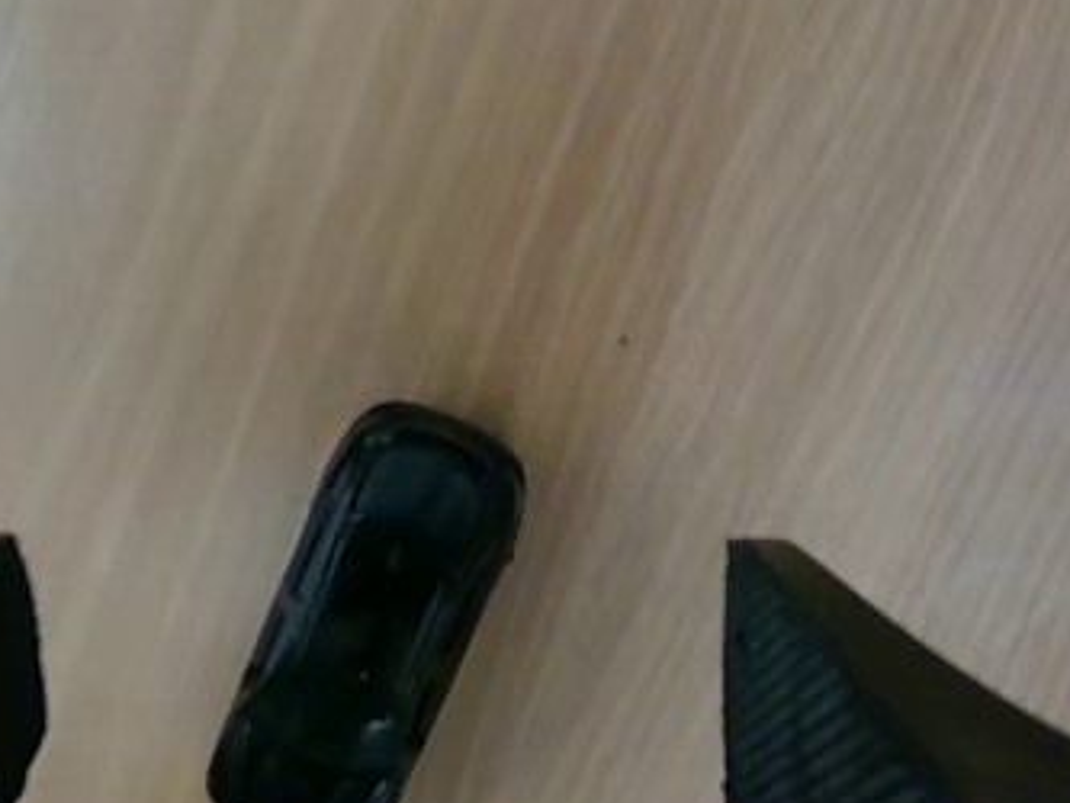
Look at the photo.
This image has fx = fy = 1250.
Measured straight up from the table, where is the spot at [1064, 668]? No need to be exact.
0in
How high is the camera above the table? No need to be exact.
7in
